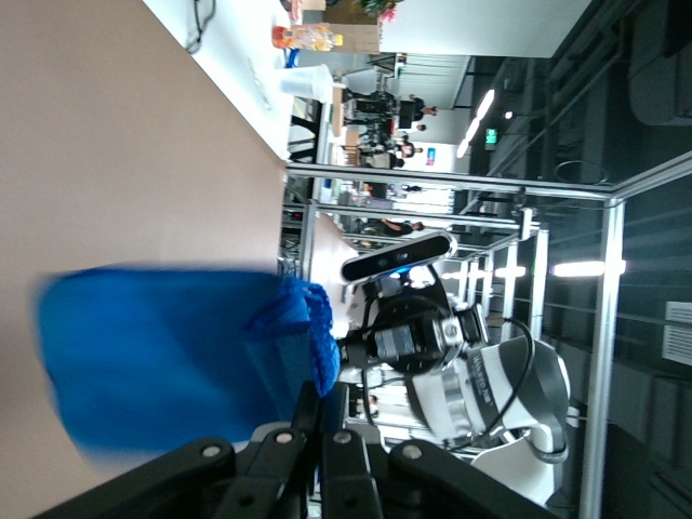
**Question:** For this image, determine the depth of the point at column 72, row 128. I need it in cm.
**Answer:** 56.3

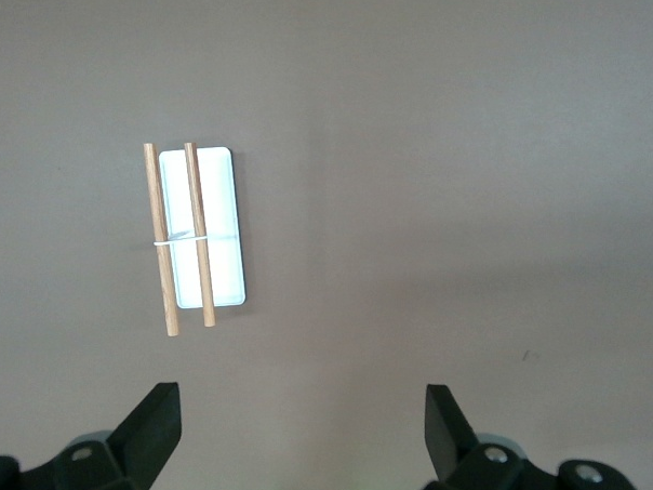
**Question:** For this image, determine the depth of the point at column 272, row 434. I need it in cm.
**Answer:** 69.4

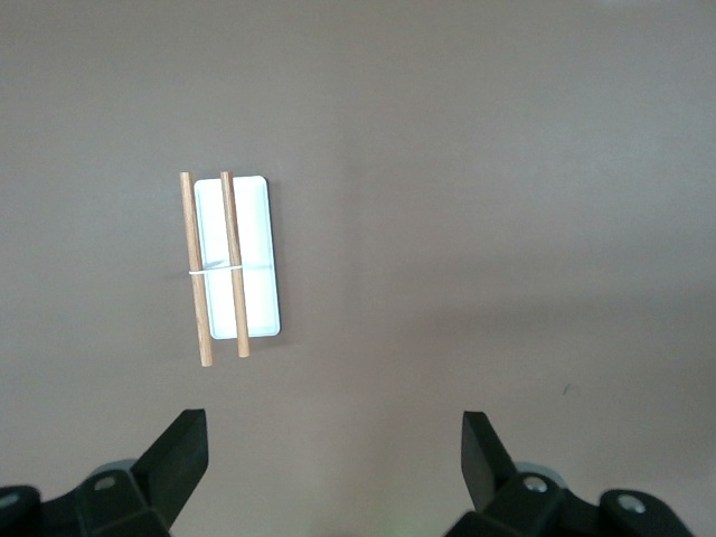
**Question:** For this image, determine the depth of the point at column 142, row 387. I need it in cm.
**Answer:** 68.5

